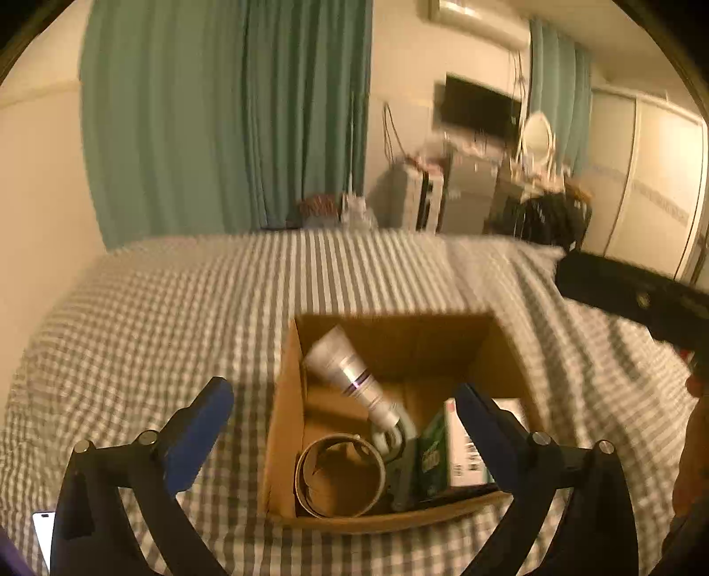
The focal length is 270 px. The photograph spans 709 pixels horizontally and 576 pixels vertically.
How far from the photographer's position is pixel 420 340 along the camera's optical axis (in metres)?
0.284

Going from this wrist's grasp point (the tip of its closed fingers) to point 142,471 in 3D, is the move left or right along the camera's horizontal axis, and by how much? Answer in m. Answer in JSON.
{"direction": "left", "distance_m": 0.054}

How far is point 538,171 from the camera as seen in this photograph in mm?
1775

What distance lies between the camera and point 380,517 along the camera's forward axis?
126mm

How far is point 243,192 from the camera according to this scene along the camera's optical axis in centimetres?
186.5

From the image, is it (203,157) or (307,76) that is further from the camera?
(307,76)

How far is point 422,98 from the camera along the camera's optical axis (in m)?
1.592

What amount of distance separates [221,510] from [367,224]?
1.551 metres

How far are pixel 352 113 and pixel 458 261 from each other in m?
1.860

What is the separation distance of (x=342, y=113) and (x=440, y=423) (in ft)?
7.140

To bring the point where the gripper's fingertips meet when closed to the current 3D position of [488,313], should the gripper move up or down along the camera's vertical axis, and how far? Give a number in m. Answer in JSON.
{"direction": "up", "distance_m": 0.024}

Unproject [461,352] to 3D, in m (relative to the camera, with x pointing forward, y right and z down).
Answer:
(0.295, 0.138, 0.058)

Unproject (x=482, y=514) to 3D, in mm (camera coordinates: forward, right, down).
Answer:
(190, 143, 217)

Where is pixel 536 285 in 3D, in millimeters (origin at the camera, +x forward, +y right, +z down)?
(436, 377, -36)

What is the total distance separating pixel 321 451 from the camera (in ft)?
0.786

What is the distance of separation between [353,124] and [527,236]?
150.3 cm

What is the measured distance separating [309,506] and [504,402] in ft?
0.650

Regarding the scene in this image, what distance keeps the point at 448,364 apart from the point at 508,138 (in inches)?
93.59

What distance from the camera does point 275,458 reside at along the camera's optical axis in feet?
0.544

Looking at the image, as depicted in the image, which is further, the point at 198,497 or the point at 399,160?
the point at 399,160

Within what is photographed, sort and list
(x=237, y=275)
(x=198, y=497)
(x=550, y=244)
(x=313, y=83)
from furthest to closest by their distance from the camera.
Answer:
1. (x=313, y=83)
2. (x=550, y=244)
3. (x=237, y=275)
4. (x=198, y=497)

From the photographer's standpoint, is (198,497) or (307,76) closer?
(198,497)

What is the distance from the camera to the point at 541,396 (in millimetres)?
281

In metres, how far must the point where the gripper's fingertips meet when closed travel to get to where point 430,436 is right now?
0.143

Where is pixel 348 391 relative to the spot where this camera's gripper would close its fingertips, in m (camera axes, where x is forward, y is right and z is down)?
(0.141, 0.005, 0.055)

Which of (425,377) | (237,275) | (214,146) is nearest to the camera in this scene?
(425,377)

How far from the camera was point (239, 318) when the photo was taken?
1.275 ft
